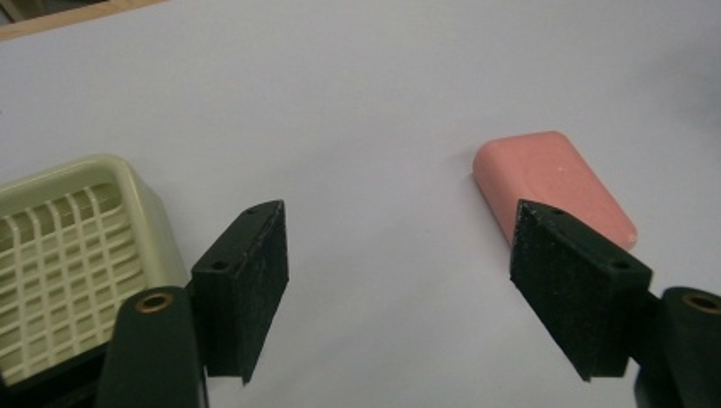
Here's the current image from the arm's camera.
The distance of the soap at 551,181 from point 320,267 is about 12.6 cm.
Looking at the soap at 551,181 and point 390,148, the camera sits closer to the soap at 551,181.
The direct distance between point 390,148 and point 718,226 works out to 19.2 cm.
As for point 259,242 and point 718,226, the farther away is point 718,226.
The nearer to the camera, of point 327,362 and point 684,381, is point 684,381.
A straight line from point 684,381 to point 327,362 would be 13.4 cm long.
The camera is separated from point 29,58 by 27.5 cm.
